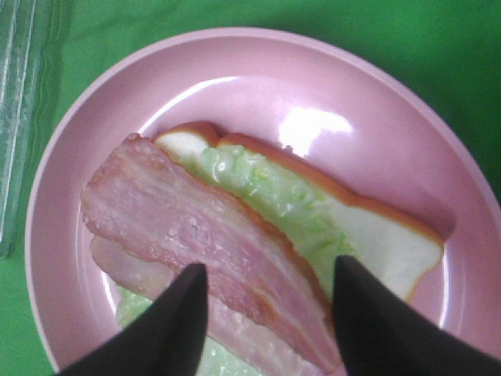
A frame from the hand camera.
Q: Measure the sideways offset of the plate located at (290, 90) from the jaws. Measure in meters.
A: 0.013 m to the right
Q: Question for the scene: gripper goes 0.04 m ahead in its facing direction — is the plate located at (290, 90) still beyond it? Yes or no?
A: yes
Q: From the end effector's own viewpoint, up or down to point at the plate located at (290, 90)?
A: up
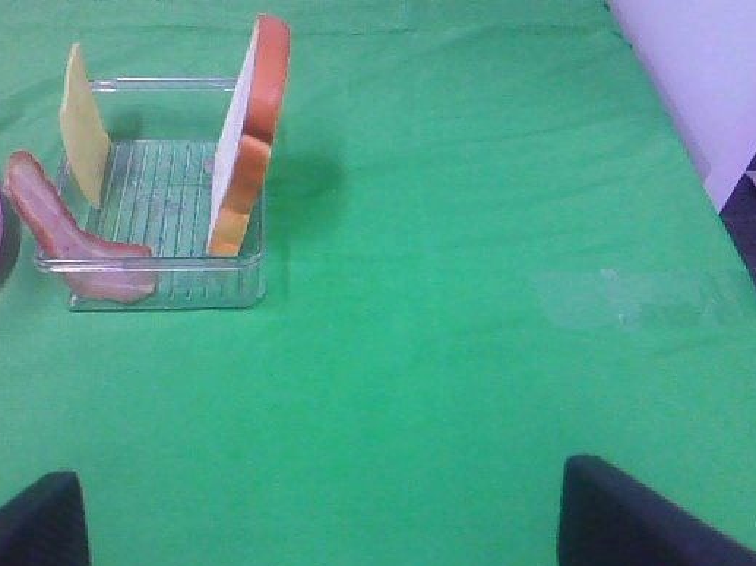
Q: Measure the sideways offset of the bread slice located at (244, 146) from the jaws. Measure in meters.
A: 0.033 m to the left
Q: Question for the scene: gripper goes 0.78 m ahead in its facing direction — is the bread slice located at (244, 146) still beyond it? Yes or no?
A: no
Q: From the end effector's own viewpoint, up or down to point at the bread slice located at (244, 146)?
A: up
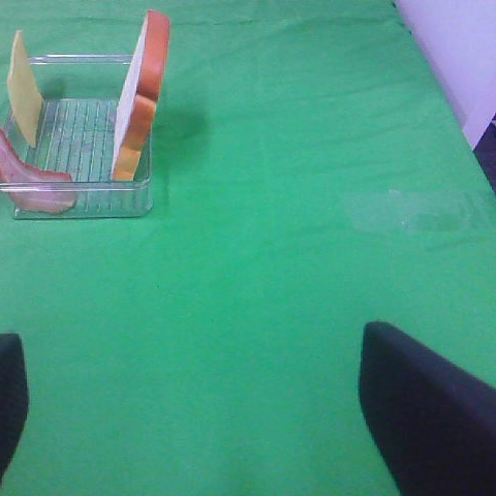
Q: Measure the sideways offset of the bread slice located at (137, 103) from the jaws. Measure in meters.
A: 0.033 m to the left
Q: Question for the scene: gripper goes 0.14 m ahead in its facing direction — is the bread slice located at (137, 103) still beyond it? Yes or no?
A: yes
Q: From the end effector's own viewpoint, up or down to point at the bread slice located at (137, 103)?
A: up
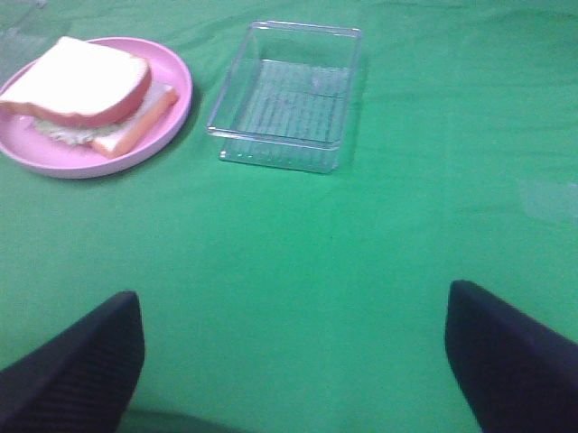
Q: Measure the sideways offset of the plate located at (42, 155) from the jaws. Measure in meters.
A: 0.240 m to the left
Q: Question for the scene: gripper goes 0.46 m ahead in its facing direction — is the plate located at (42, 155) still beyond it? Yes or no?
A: no
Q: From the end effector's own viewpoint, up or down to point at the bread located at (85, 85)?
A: up
